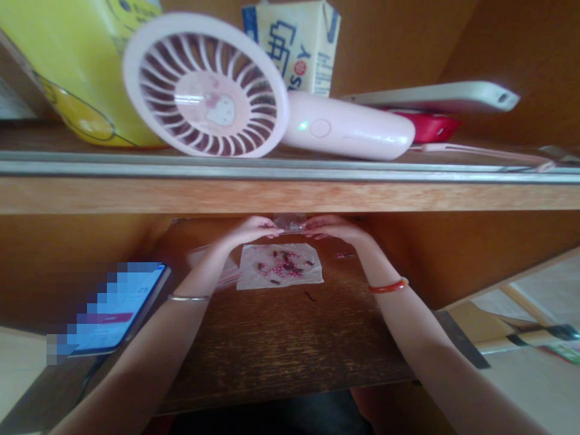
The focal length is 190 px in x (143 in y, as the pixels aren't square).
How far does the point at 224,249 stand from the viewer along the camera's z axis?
0.307 metres

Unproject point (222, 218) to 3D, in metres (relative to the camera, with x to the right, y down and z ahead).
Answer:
(-0.189, 0.005, 0.559)

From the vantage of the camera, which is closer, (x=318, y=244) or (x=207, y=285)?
(x=207, y=285)

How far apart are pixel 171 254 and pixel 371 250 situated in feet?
1.331

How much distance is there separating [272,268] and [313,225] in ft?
0.498

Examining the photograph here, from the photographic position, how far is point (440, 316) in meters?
0.326

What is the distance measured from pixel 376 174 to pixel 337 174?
2.0 centimetres

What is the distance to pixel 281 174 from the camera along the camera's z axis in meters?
0.090

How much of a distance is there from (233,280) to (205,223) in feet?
0.781

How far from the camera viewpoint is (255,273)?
0.398 metres

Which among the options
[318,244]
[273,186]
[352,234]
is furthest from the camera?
[318,244]

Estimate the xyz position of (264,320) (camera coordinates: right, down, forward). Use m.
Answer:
(-0.043, 0.229, 0.321)

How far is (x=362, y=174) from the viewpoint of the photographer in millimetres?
93

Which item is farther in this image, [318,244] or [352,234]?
[318,244]

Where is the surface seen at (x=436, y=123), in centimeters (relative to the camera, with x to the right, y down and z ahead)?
(13.0, -11.0, 16.4)

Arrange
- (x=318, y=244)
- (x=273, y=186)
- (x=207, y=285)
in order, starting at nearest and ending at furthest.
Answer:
(x=273, y=186)
(x=207, y=285)
(x=318, y=244)

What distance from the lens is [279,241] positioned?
0.490m

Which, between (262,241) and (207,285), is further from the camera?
(262,241)

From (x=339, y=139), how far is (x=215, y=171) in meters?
0.066

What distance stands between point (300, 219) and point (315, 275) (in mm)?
158

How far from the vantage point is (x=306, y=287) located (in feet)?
1.231

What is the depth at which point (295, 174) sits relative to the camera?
9.1cm

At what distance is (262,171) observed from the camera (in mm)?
89
